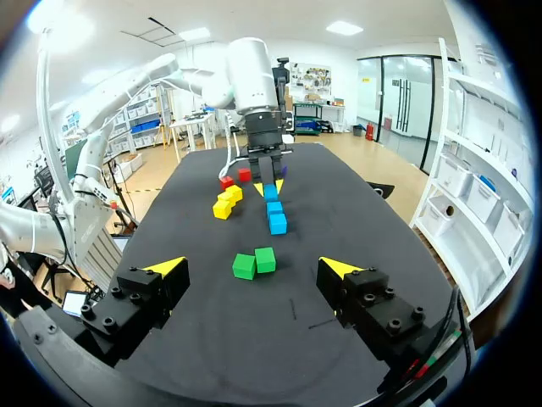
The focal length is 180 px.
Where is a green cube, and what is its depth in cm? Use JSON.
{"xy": [266, 263], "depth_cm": 26.6}
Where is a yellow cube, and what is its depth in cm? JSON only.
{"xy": [223, 207], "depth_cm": 39.3}
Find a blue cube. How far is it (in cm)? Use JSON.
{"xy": [277, 220], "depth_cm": 34.8}
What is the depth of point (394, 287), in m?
0.22
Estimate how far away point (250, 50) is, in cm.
28.8
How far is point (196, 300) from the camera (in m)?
0.23
